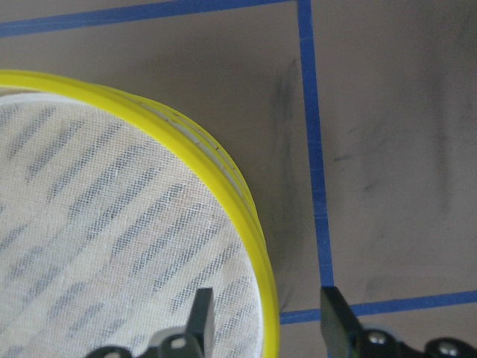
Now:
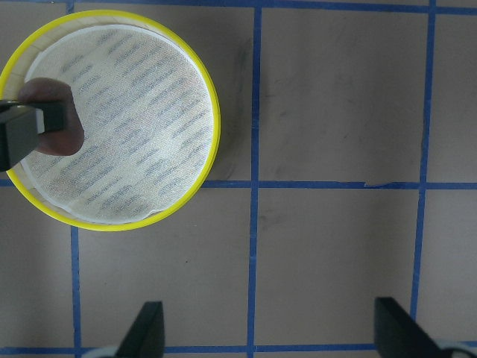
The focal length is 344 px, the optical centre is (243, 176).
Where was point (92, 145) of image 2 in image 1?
[12, 346]
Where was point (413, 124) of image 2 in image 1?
out of view
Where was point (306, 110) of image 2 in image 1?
[411, 175]
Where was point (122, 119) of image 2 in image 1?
[62, 291]
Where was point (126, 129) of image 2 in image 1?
[72, 309]
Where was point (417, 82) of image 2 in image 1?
out of view
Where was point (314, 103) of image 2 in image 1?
[425, 160]
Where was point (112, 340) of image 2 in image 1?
out of view
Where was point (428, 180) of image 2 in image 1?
out of view
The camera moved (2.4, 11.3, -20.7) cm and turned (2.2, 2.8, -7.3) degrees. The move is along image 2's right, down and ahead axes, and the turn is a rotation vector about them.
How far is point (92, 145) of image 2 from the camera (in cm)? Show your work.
In image 1: (12, 346)
Lens distortion: small
Without the rotation = (12, 346) rotated by (-2.2, -2.8, 7.3) degrees = (-40, 336)
Parallax in y = 336 - 145 = 191 px
Pixels from centre = 336 - 176 = 160 px
Depth = (focal length * move down - pixels from centre * move ahead) / parallax = (344 * 11.3 - 160 * (-20.7)) / 191 = (3887.2 - (-3312)) / 191 = 7199.2 / 191 = 37.7 cm
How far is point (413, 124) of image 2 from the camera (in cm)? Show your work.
In image 1: out of view, so can't triangulate
Depth: about 47.4 cm
